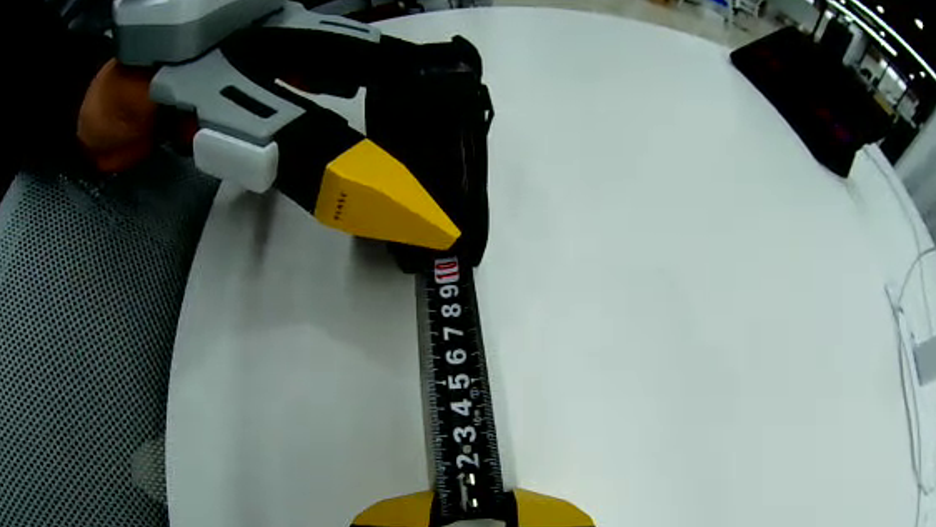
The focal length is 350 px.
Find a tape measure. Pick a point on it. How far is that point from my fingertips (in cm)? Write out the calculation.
Where the fingertips would meet: at (483, 476), depth ≈ 12.5 cm
Tape measure: at (467, 474), depth ≈ 10.9 cm
Forward = object depth - fingertip depth = 10.9 - 12.5 = -1.6 cm
Right of the fingertips ≈ -0.6 cm
Down from the fingertips ≈ -0.9 cm
Straight-line distance = √(forward² + right² + down²) = √((-1.6)² + (-0.6)² + (-0.9)²) = 1.9 cm
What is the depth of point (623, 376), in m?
0.144
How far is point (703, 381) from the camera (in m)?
0.141
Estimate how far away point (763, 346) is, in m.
0.146
